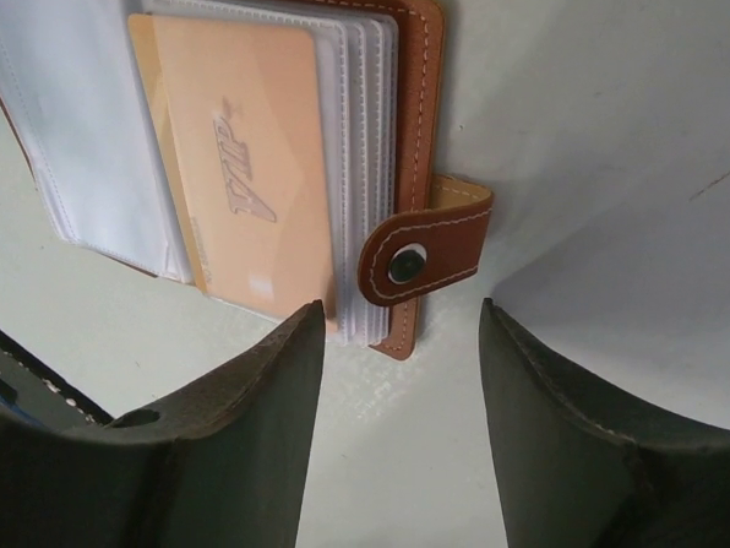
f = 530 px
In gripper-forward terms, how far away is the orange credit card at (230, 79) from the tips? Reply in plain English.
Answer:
Something like 3.1 centimeters.
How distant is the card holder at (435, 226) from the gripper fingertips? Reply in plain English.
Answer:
It's 4.6 centimeters.
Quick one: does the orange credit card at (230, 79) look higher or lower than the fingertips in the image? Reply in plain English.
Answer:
In the image, the orange credit card at (230, 79) appears higher than the fingertips.
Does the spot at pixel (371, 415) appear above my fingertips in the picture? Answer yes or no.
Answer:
No.
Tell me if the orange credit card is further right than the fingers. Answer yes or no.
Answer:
no
